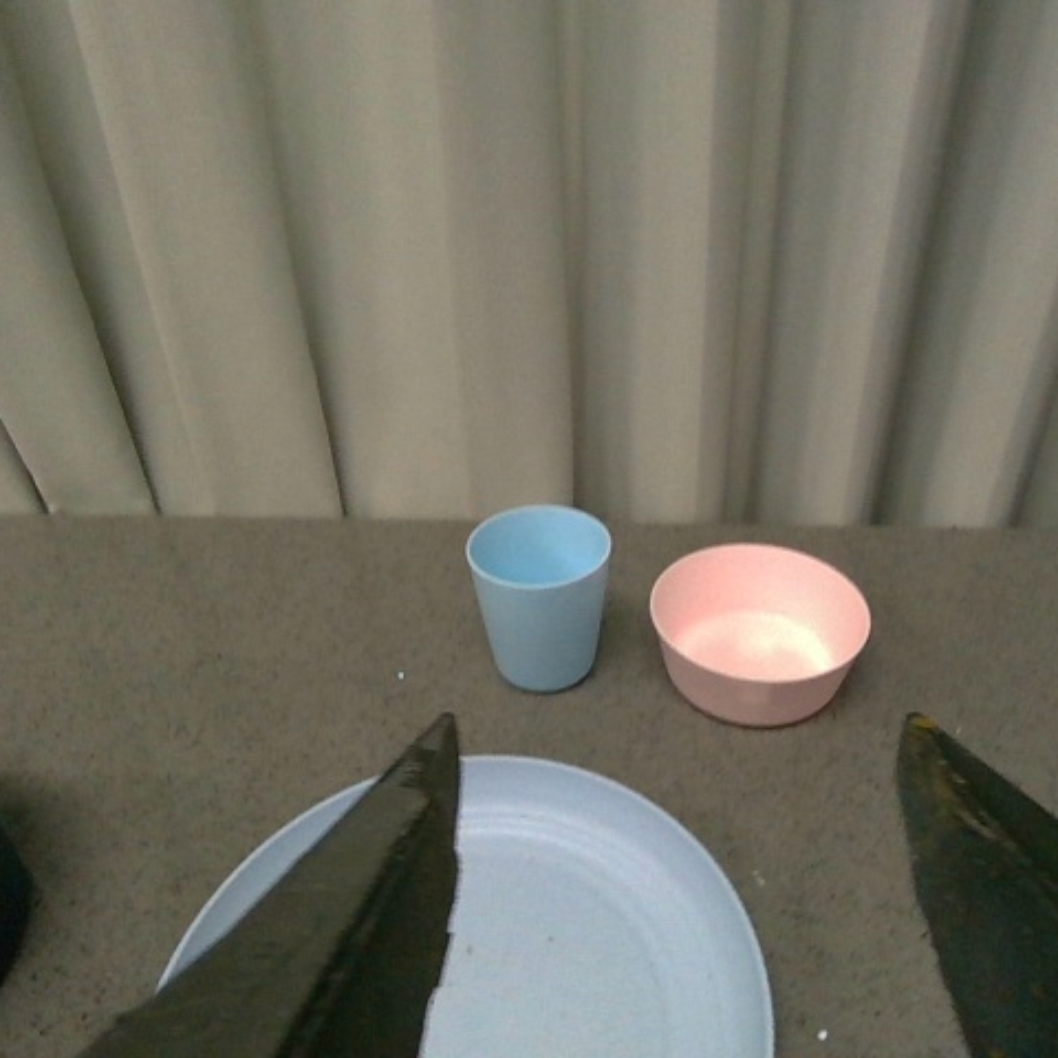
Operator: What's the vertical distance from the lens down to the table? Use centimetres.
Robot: roughly 33.7 cm
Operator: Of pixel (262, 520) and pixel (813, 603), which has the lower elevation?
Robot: pixel (262, 520)
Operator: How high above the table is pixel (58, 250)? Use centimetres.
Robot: roughly 20.0 cm
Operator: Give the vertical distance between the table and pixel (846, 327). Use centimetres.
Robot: roughly 14.3 cm
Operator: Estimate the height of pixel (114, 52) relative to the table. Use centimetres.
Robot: roughly 31.0 cm
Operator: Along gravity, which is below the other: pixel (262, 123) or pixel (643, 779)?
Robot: pixel (643, 779)
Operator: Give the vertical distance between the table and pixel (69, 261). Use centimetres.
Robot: roughly 19.2 cm
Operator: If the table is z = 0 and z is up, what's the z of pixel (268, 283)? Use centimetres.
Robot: roughly 18.0 cm
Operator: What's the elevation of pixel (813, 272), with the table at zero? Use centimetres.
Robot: roughly 17.4 cm
